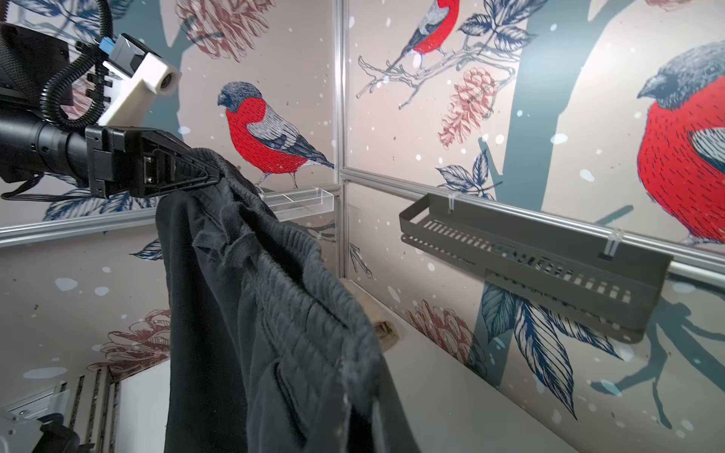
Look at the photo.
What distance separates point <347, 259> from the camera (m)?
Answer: about 1.053 meters
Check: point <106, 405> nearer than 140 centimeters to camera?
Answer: yes
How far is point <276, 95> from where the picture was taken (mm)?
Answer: about 750 millimeters
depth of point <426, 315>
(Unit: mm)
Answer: about 782 millimeters
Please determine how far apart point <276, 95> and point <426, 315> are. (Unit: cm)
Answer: about 76.5 centimeters
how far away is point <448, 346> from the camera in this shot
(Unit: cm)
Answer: about 73.3 centimeters
